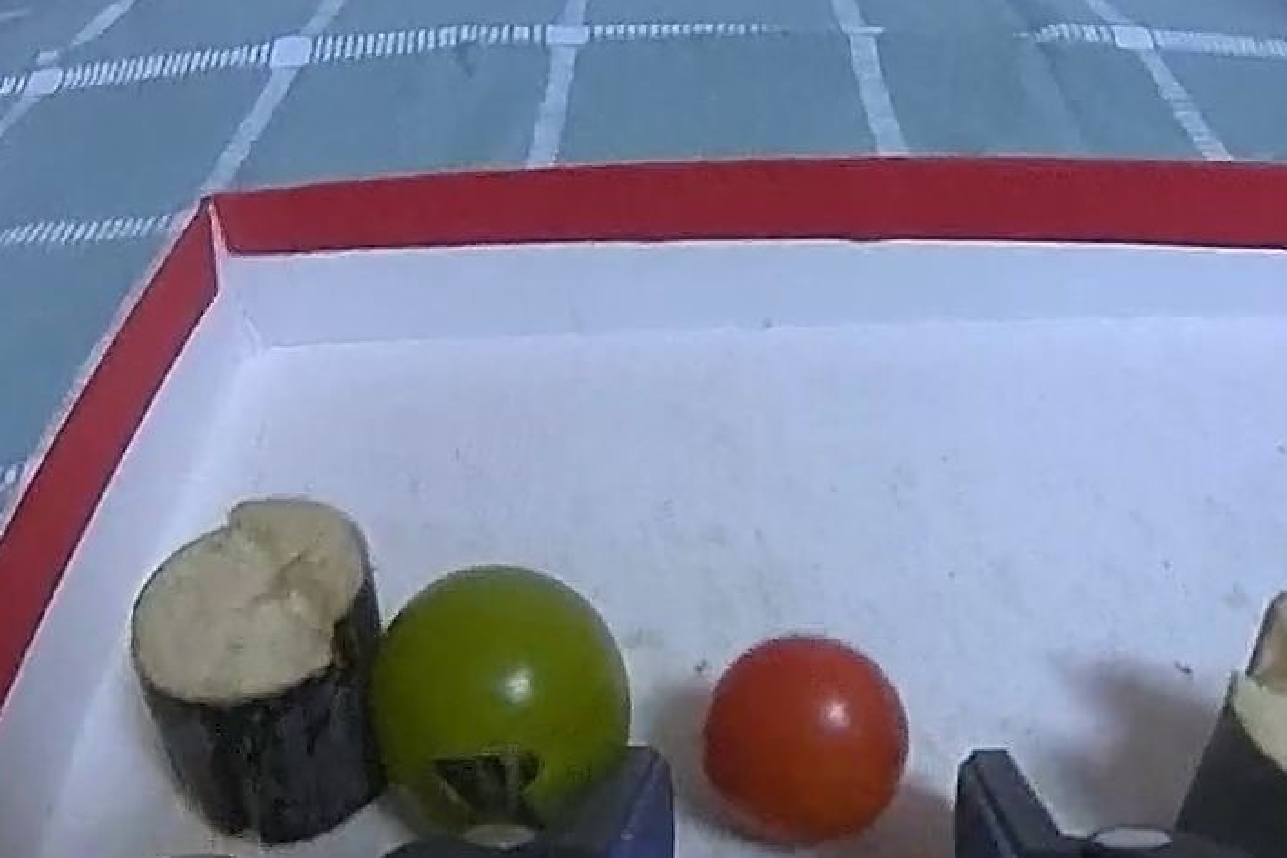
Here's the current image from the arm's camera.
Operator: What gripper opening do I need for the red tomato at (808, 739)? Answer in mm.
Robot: 25
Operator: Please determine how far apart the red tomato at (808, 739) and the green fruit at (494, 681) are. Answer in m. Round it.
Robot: 0.04
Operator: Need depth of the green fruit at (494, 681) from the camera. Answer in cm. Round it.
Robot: 15
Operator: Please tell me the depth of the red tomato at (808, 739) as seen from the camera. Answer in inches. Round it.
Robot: 6
